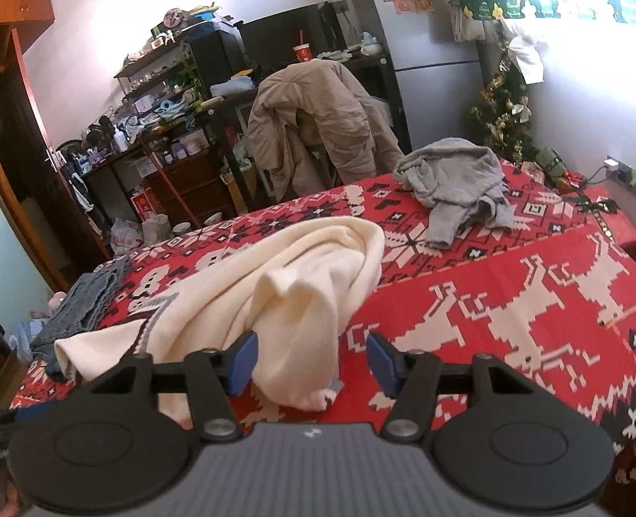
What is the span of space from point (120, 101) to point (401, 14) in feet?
6.386

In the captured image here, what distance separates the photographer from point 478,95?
1335mm

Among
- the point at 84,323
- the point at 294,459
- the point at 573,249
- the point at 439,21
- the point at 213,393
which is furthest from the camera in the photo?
the point at 439,21

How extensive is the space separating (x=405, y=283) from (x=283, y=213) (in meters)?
0.306

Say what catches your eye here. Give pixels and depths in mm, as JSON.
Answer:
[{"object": "chair", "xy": [316, 124], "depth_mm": 1084}, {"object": "crumpled grey garment", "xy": [458, 183], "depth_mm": 401}]

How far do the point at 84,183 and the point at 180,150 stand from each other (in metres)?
0.775

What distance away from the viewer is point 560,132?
92.3 cm

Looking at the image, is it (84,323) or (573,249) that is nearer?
(573,249)

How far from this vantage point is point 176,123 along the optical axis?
61.70 inches

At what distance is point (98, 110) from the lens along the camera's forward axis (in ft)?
5.651

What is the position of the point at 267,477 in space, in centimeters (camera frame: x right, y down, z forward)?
(-0.8, 3.6, 4.2)

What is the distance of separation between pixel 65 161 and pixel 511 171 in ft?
7.825

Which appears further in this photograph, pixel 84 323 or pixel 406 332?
pixel 84 323

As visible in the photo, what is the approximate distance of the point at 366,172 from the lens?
1152mm

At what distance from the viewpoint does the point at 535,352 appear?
20.6 cm

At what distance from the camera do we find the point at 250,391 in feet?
0.853

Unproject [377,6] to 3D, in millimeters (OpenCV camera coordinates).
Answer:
(290, -1204, 1106)

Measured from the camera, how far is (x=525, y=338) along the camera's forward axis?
220mm
